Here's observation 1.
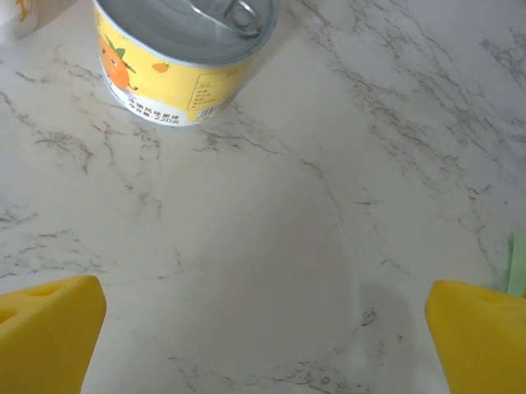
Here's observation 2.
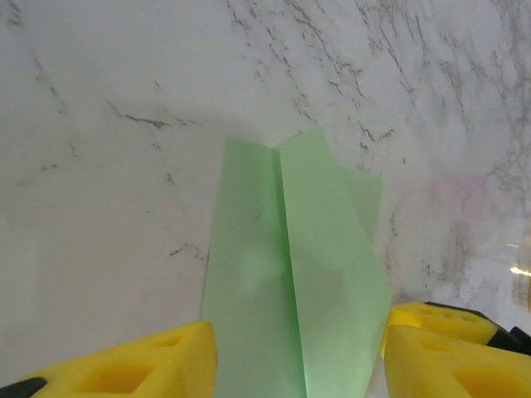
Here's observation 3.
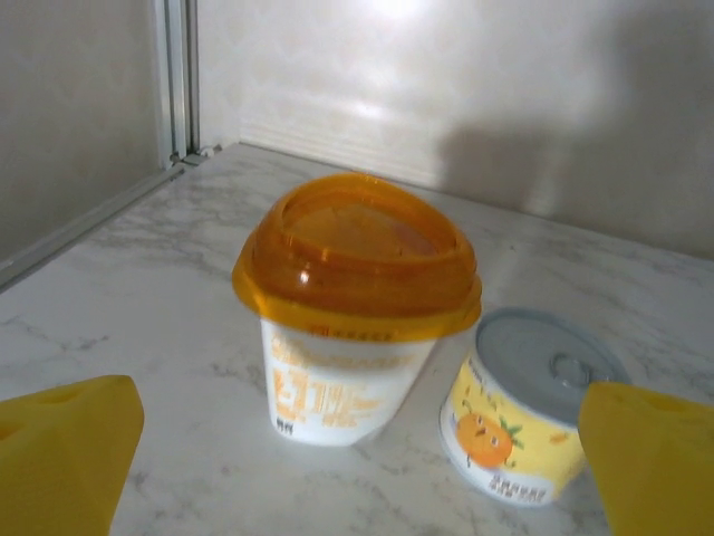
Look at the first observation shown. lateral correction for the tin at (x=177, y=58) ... Left.
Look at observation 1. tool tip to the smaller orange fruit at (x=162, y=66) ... 90 mm.
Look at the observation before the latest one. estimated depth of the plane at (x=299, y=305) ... 163 mm.
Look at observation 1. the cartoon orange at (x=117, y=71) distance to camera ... 137 mm.
